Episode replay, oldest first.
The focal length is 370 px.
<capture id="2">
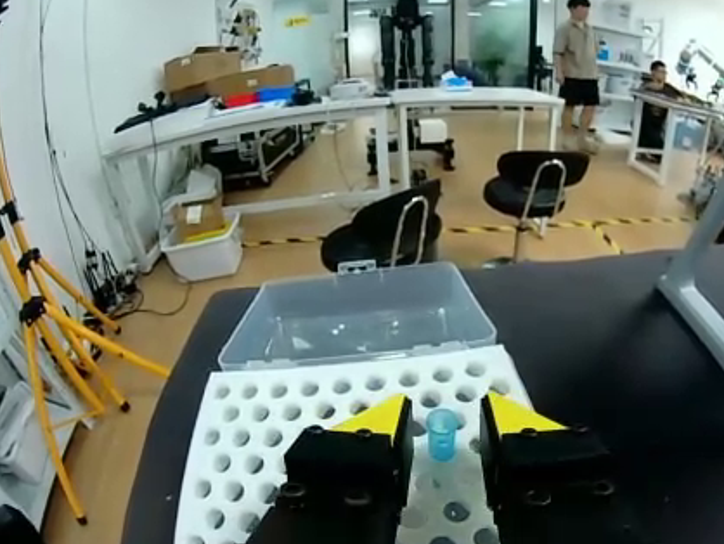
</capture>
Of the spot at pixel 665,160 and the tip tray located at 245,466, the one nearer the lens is the tip tray located at 245,466.
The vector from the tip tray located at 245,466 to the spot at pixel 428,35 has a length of 3.1 m.
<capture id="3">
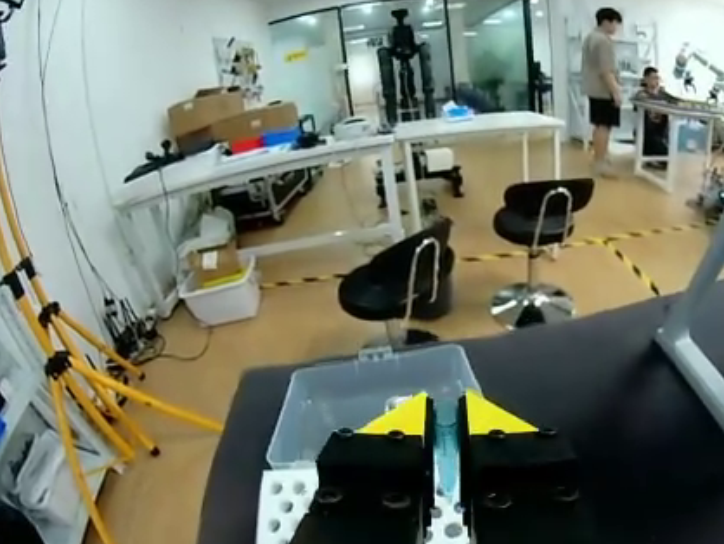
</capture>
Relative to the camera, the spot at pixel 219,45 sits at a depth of 3.2 m.
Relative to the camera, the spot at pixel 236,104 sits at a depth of 3.1 m.
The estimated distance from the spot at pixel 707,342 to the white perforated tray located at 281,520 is 0.4 m.
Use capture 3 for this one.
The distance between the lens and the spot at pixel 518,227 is 1.2 m.
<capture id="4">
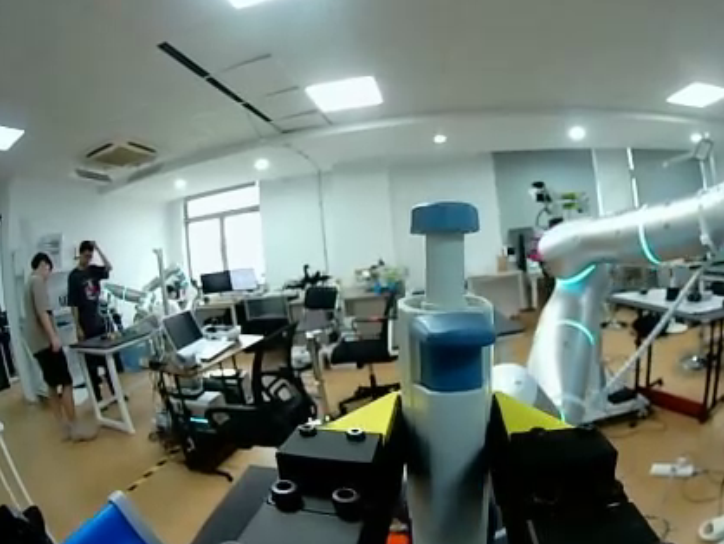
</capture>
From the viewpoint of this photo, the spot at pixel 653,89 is 2.5 m away.
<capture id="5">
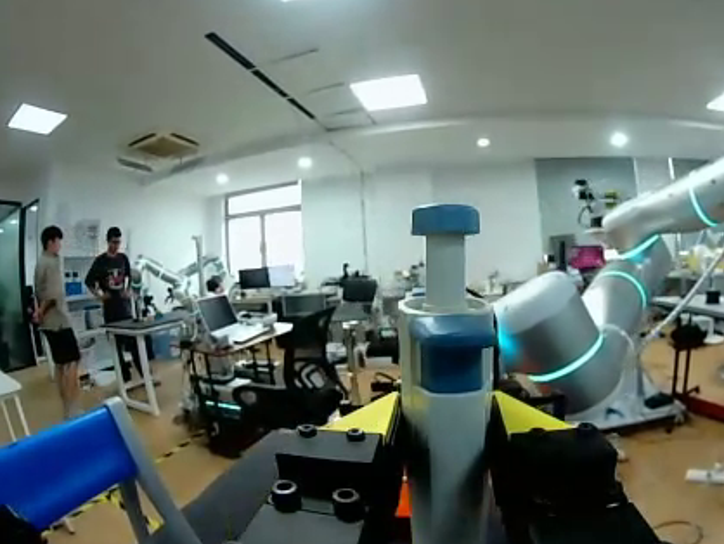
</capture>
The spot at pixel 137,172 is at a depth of 4.5 m.
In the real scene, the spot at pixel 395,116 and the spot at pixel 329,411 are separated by 3.1 m, point to point.
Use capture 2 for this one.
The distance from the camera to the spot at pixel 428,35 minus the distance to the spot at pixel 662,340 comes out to 2.3 m.
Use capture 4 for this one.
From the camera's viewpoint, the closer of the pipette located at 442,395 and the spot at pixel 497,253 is the pipette located at 442,395.
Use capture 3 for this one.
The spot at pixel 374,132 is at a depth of 1.6 m.
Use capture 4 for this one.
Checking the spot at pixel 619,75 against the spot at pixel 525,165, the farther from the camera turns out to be the spot at pixel 525,165.
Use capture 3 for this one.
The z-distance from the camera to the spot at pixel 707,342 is 0.2 m.
